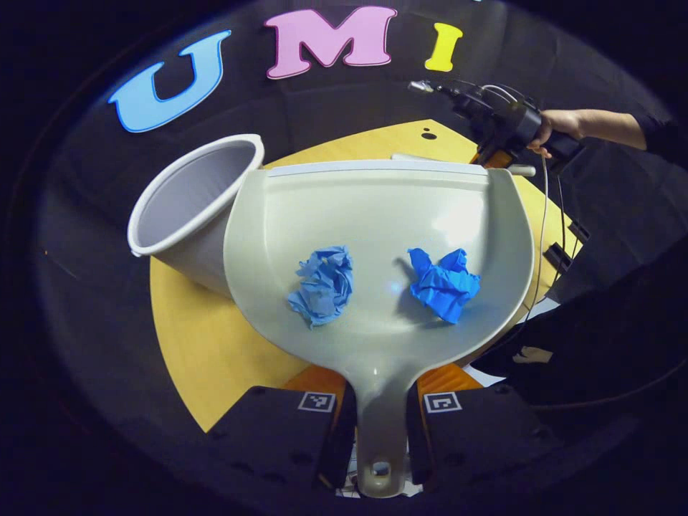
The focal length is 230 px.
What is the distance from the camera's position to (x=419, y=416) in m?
0.061

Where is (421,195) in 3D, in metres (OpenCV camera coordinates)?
(0.049, -0.047, 0.138)

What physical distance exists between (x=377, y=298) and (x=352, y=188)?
0.081 m

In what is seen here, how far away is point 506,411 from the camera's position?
0.151 feet

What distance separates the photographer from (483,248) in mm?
130

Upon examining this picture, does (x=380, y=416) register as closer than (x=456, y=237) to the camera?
Yes

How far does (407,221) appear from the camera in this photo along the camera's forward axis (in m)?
0.138

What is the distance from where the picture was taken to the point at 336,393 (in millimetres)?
83

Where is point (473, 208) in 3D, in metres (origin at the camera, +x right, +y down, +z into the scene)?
(0.086, -0.038, 0.133)

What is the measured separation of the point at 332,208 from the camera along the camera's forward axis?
0.476 feet

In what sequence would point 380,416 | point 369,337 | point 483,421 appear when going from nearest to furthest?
point 483,421 → point 380,416 → point 369,337

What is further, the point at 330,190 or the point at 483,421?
the point at 330,190

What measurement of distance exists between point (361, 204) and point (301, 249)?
0.050 m

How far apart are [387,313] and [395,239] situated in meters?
0.051

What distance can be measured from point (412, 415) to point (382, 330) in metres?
0.063

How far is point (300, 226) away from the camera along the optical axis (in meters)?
0.147

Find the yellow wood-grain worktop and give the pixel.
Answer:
(208, 344)

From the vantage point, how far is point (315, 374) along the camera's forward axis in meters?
0.101
